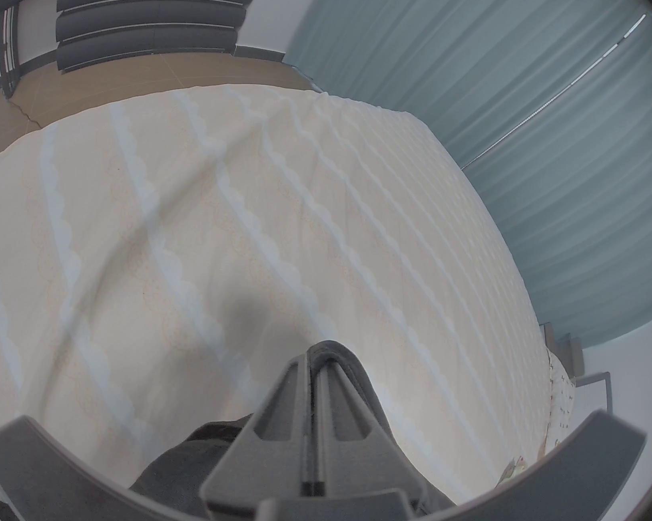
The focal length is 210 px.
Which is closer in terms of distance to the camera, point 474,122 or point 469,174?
point 474,122

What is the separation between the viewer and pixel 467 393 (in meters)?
0.248

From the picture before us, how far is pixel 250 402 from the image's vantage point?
0.118 meters

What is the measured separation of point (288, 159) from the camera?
0.742 feet

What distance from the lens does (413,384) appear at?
0.647 feet

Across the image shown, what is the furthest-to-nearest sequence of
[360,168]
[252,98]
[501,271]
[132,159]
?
[501,271]
[360,168]
[252,98]
[132,159]

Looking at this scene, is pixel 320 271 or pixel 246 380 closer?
pixel 246 380

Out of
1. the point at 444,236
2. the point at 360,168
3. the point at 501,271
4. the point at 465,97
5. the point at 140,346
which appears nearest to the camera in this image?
the point at 140,346

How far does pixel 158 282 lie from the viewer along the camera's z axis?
4.47 inches

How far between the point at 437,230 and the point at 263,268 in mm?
337

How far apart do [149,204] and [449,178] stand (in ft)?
2.512

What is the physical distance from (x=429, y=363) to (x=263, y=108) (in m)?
0.391

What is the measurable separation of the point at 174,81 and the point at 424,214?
1279 mm

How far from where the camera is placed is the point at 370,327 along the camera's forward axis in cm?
19.6

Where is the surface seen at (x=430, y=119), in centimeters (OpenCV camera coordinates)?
(65.2, -85.0, 103.4)

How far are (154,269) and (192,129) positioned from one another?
149 millimetres

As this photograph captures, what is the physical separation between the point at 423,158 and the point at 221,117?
0.546m

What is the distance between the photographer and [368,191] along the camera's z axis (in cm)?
28.7

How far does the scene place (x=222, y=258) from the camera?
146mm

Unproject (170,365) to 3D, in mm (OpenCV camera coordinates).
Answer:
(-95, 67, 101)

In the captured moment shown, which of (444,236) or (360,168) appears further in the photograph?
(444,236)

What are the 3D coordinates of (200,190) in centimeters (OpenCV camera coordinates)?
(-10.5, -5.9, 15.2)

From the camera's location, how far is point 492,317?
0.391 metres
